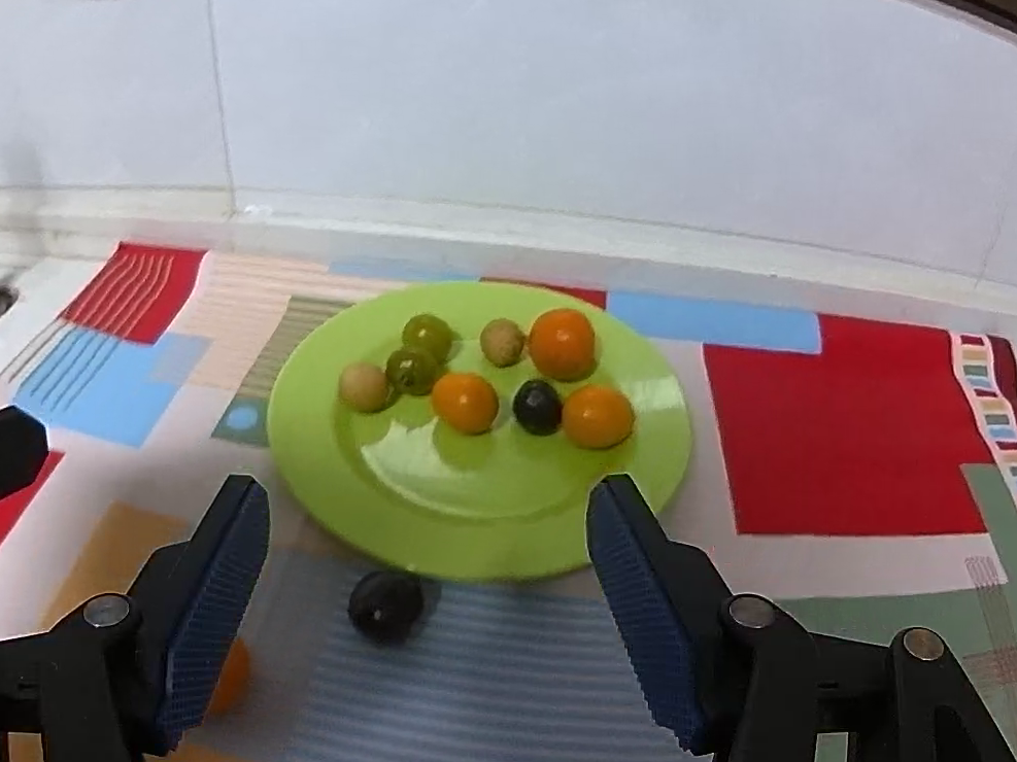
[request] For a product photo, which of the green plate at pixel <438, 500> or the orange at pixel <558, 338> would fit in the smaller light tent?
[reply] The orange
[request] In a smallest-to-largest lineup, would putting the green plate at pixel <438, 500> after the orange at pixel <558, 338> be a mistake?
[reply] No
